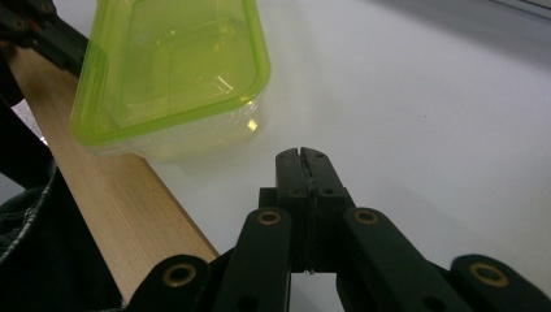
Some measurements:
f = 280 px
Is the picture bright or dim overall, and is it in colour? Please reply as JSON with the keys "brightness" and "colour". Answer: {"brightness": "somewhat dim", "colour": true}
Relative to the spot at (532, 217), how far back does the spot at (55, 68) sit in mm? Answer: 146 millimetres
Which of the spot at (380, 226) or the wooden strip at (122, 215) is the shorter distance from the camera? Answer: The spot at (380, 226)
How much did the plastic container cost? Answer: Can't tell from the photo.
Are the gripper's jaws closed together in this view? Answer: Yes, the two jaws are pressed together at the tip.
